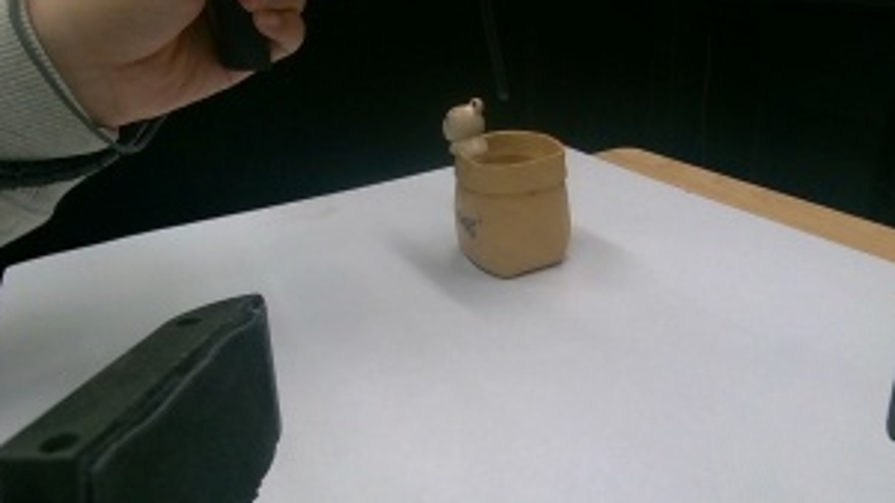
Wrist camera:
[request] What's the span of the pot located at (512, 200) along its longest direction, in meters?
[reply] My estimate is 0.10 m.
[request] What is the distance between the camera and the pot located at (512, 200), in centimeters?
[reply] Roughly 40 cm from the viewpoint.
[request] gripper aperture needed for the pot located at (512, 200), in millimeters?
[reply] Maybe 70 mm.
